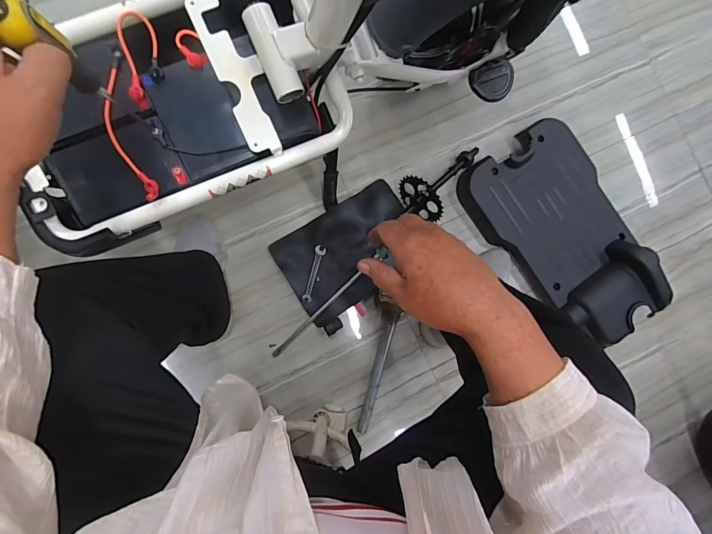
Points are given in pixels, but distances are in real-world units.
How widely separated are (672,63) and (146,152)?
118.5 centimetres

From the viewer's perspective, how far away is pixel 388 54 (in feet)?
1.791

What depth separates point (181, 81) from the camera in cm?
49.3

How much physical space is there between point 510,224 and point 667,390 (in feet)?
1.894

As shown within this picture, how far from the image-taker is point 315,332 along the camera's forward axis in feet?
2.504

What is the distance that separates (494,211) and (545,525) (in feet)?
2.089

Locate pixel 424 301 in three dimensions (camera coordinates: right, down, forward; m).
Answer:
(0.054, 0.027, 0.287)

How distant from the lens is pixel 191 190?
0.514 m

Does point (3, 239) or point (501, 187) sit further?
point (501, 187)

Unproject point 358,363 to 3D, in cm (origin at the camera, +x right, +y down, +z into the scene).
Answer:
(0.4, 20.3, 77.2)

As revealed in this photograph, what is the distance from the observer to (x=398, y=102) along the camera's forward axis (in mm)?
821

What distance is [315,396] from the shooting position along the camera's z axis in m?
0.747

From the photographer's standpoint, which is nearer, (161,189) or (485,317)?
(485,317)

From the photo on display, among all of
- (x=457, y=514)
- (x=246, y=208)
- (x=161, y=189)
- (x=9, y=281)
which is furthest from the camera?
(x=246, y=208)

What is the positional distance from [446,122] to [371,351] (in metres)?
0.536

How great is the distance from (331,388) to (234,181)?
45.6 centimetres

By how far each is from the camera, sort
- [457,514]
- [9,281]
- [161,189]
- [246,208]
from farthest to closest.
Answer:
1. [246,208]
2. [161,189]
3. [457,514]
4. [9,281]

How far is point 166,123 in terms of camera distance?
1.645 feet

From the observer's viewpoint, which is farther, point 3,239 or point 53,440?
point 53,440

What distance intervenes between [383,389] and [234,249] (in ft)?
1.388

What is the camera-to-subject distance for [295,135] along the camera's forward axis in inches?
20.90

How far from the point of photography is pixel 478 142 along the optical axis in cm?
82.5

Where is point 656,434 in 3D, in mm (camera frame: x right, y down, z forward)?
(739, 412, 903)
